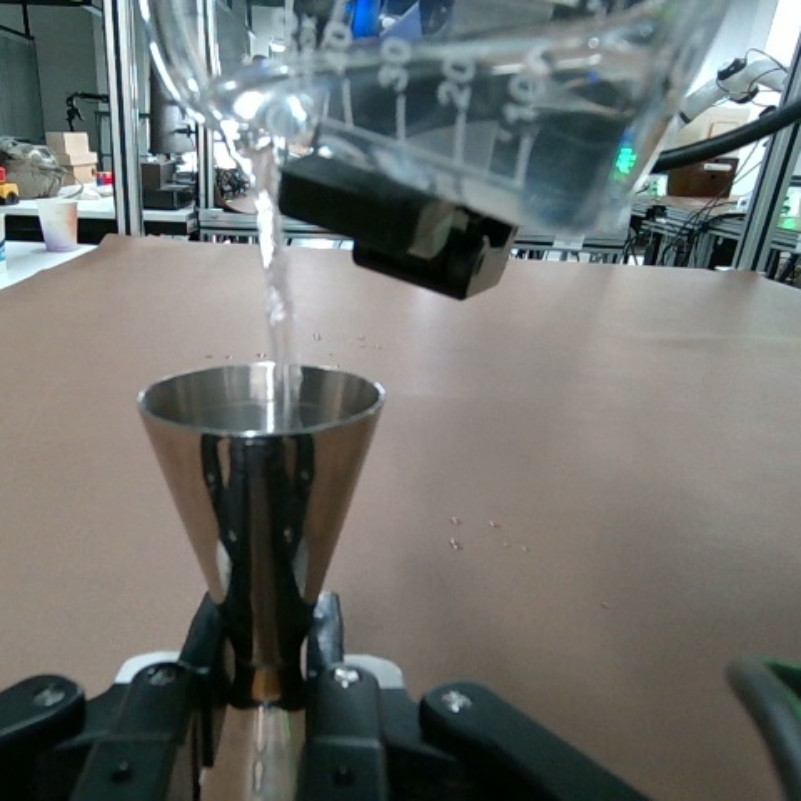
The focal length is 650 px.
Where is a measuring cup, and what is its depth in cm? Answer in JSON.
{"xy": [526, 112], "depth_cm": 13.3}
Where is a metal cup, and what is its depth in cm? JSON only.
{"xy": [259, 483], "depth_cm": 10.6}
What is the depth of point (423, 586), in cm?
30.3
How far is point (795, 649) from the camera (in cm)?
27.2
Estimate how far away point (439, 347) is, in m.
0.66
